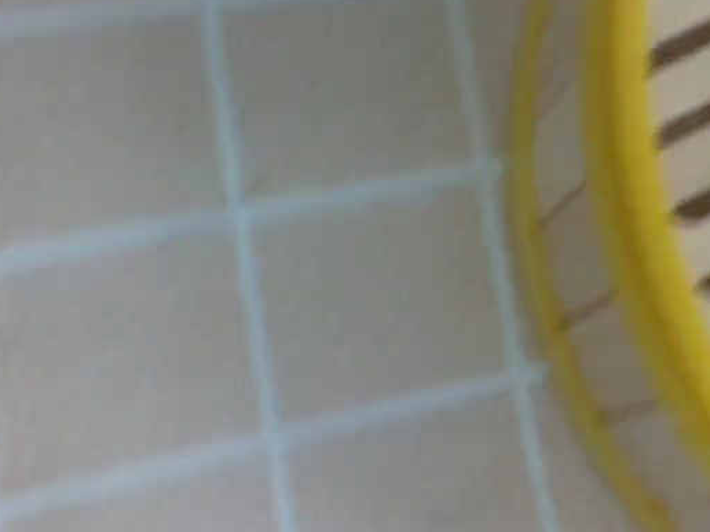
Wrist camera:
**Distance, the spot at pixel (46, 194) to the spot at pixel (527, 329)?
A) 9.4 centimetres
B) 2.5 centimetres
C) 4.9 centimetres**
A

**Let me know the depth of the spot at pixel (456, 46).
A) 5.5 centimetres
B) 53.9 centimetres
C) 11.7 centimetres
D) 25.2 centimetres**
D

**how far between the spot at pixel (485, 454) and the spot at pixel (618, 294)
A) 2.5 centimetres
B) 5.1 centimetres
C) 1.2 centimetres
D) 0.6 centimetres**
B

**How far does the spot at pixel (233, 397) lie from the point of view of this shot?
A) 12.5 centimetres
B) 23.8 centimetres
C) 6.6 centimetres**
B

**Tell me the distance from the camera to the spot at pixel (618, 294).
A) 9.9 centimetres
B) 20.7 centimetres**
B

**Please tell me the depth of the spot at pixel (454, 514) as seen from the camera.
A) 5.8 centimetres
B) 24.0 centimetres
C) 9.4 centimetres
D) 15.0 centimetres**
B

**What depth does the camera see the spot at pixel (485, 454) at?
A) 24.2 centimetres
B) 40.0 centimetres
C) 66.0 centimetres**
A

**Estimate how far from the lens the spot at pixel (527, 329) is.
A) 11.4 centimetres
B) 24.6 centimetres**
B

